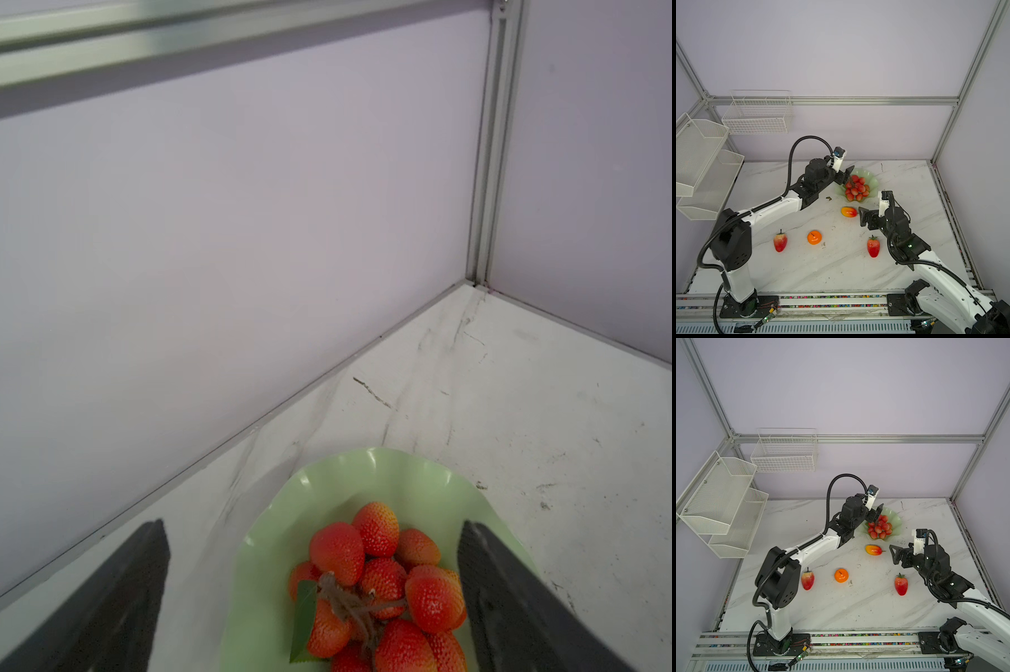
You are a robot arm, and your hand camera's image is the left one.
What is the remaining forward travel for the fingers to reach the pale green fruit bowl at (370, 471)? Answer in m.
0.200 m along the approach axis.

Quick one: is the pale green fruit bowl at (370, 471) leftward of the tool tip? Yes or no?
no

